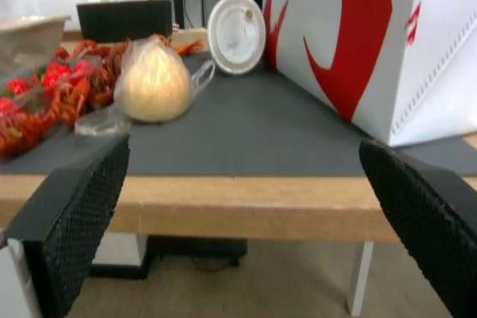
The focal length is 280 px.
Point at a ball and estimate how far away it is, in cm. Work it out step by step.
Position in the image: (152, 82)
Edge pixels: (118, 78), (191, 78)
Apparent size = 191 − 118 = 73 px
Real size ≈ 8.1 cm
Distance = focal length × real size ÷ apparent size = 280 × 8.1 ÷ 73 = 31.1 cm
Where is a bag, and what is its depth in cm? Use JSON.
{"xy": [380, 22], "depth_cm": 22.8}
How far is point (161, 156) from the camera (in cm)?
25.2
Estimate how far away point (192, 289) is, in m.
1.073
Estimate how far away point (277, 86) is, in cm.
38.2
